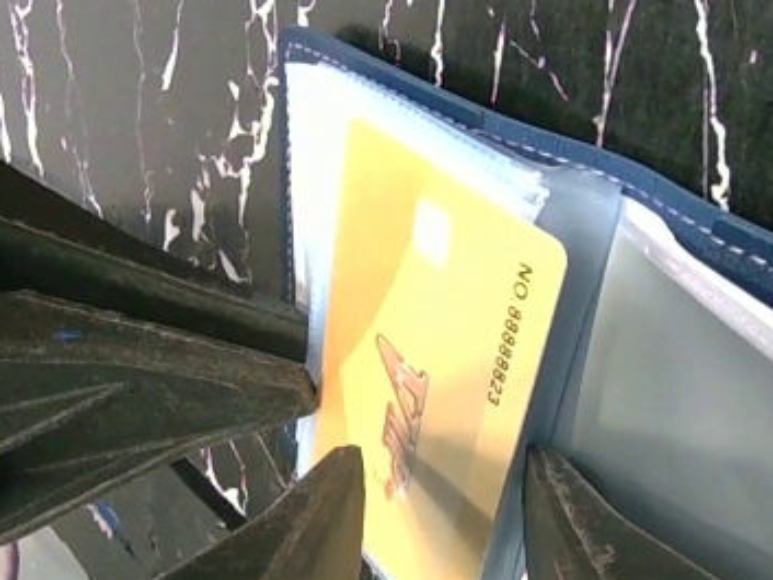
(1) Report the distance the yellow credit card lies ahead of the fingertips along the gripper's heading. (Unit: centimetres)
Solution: around 1.6 cm
